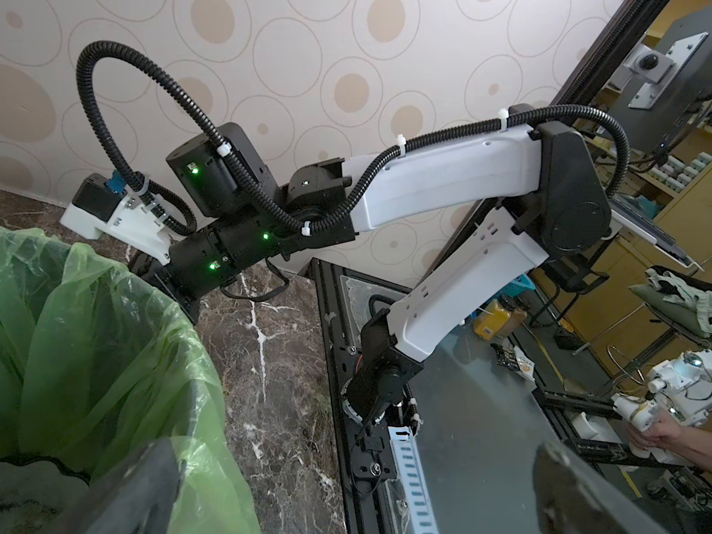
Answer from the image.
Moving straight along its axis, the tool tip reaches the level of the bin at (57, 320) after 0.116 m.
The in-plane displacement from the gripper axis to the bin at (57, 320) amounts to 0.176 m to the left and 0.047 m down.
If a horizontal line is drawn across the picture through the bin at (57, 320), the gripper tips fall below it.
